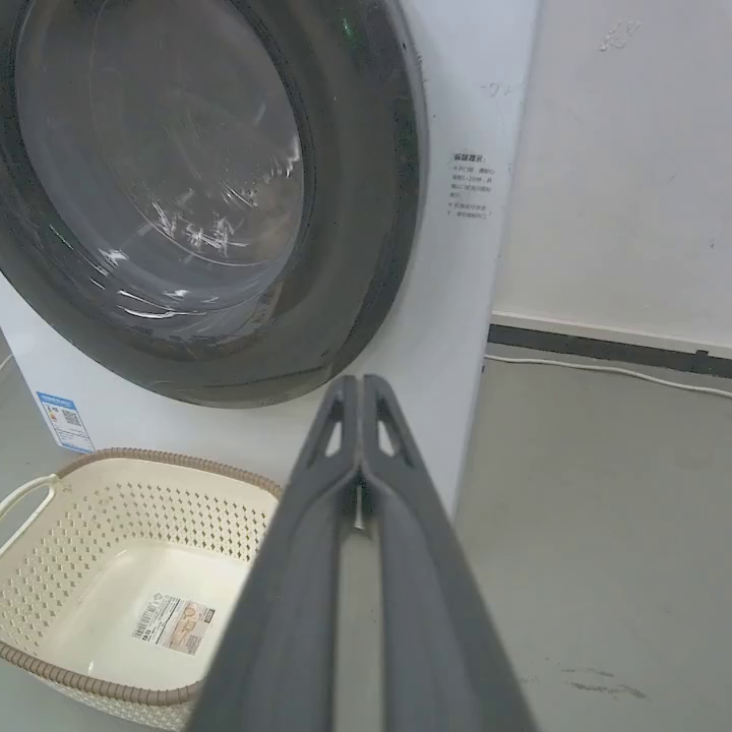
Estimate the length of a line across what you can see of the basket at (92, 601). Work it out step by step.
Actual span ≈ 25.3 cm
Endpoints: (56, 688), (155, 453)
Span in the image = √((155 - 56)² + (688 - 453)²) = 255 px
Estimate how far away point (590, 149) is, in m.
0.787
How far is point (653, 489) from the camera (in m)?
0.721
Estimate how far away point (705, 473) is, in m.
0.742
